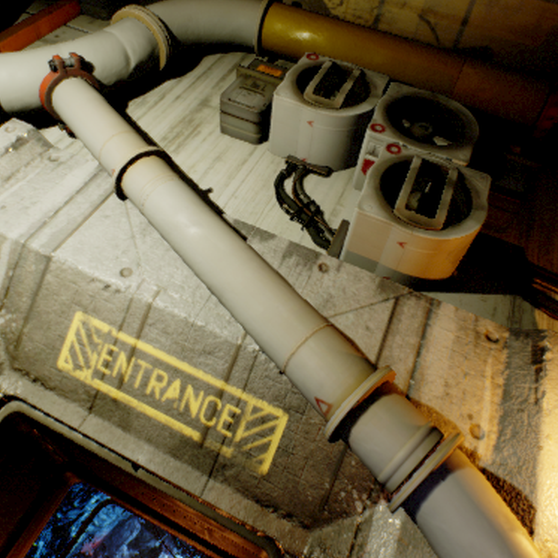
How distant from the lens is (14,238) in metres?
3.14

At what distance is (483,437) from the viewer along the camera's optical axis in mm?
2700

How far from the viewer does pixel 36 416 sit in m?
3.19

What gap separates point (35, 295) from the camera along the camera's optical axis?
124 inches

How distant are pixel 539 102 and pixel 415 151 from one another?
5.06 feet

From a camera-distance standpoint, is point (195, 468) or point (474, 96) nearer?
point (195, 468)

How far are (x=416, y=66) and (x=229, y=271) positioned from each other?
292 centimetres

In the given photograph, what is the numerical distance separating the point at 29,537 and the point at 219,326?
286 centimetres

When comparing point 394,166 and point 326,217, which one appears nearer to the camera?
point 394,166

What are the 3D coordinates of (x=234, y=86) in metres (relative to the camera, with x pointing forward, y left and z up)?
(4.17, 0.41, 1.78)

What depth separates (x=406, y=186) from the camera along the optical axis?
10.4ft

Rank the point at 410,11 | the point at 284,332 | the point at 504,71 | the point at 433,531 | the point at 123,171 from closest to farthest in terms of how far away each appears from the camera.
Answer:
the point at 433,531, the point at 284,332, the point at 123,171, the point at 504,71, the point at 410,11

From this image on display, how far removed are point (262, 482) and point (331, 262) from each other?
1.38m

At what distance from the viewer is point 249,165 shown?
4141 mm

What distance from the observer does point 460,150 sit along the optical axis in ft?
11.6

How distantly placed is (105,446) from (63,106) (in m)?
2.49

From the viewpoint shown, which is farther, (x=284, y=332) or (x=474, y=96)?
(x=474, y=96)

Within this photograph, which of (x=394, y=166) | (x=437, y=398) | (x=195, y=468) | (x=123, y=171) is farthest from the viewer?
(x=394, y=166)

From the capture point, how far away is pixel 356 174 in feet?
13.0

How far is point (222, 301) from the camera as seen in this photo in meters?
2.82

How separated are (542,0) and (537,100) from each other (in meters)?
1.02

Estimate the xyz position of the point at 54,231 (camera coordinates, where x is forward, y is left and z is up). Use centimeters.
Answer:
(320, 152, 34)

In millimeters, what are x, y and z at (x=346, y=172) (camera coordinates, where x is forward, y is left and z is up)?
(4194, -602, 969)
